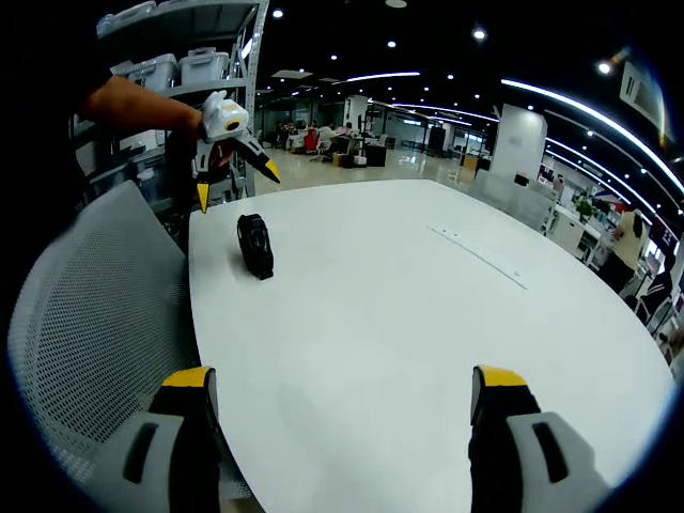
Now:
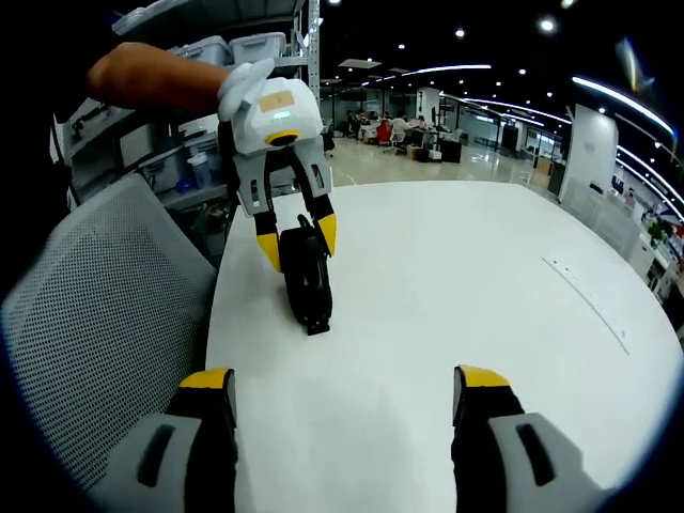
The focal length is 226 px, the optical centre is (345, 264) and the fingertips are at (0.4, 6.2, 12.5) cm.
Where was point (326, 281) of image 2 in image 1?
[269, 248]
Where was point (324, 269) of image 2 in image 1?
[267, 238]
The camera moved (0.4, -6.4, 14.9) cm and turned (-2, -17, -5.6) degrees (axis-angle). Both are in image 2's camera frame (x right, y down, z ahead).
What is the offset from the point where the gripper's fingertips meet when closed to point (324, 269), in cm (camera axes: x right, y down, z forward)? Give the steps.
Same point in image 1: (267, 238)
Lens distortion: small
With the camera's turn undone = (267, 238) rotated by (2, 17, 5.6) degrees = (340, 228)
Shift in y = 228 − 269 = -41 px
Pixels from centre = 228 − 264 = -36 px
Depth = (focal length × move down − pixels from centre × move ahead) / shift = (226 × (-6.4) − (-36) × 14.9) / (-41) = (-1446.4 − (-536.4)) / (-41) = -910 / (-41) = 22.2 cm
Right of the camera = (x − centre x) × depth / focal length = (324 − 345) × 22.2 / 226 = -2.1 cm
Down from the camera = (y − centre y) × depth / focal length = (269 − 264) × 22.2 / 226 = 0.5 cm
From the fingertips = (right, down, depth) − fingertips = (-2.1, 0.5, 22.2) − (0.4, 6.2, 12.5) = (-2.5, -5.7, 9.7) cm
Would closing now pinch that exact spot? no
